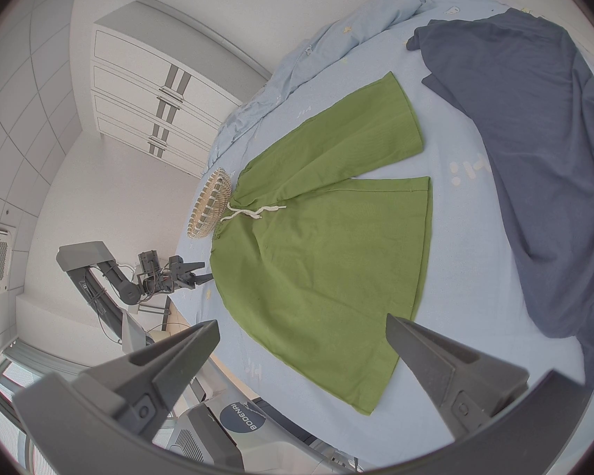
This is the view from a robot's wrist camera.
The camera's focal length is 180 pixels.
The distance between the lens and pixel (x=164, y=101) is 44 in.
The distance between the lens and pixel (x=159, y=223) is 96 in.
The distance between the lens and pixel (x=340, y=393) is 6 in.
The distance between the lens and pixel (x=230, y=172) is 29 in.
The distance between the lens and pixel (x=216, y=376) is 13 in.
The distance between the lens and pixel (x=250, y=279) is 13 in.
